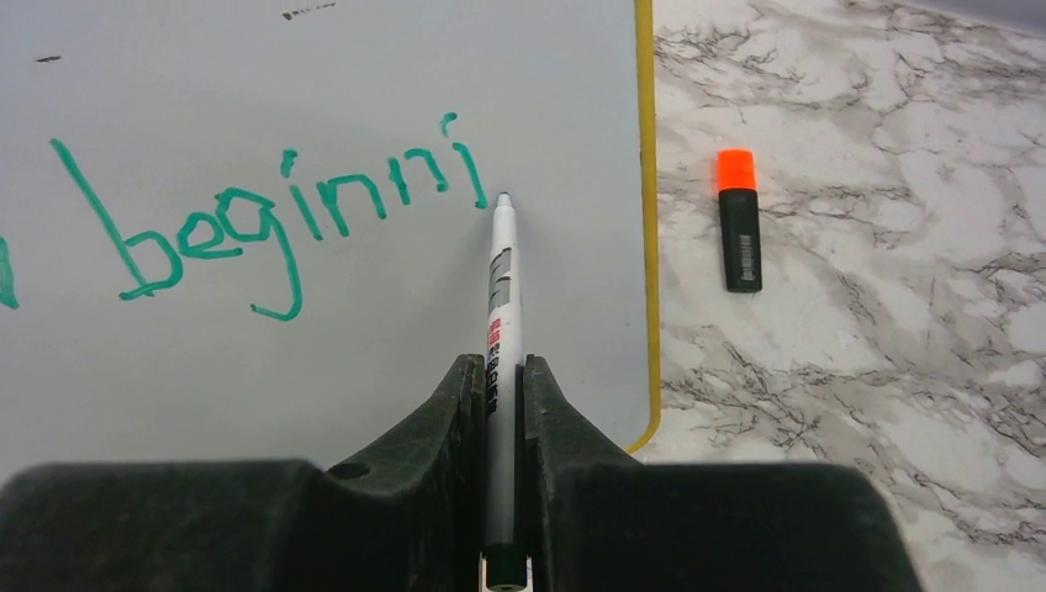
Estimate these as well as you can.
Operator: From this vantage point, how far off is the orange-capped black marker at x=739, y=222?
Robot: 37.4 centimetres, roughly.
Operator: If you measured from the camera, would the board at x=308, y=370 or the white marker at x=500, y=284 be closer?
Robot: The white marker.
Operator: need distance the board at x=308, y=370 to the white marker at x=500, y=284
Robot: Roughly 10.4 centimetres in a straight line.
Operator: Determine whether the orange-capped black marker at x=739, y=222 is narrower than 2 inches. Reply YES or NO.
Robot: YES
